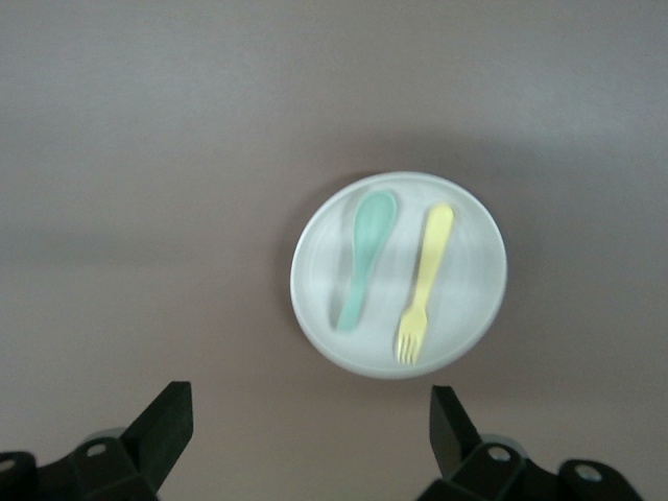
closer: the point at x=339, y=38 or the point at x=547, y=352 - the point at x=339, y=38
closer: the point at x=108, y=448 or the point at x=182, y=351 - the point at x=108, y=448
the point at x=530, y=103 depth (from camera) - 0.346 m
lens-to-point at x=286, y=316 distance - 0.394 m
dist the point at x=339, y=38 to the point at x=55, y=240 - 0.301 m
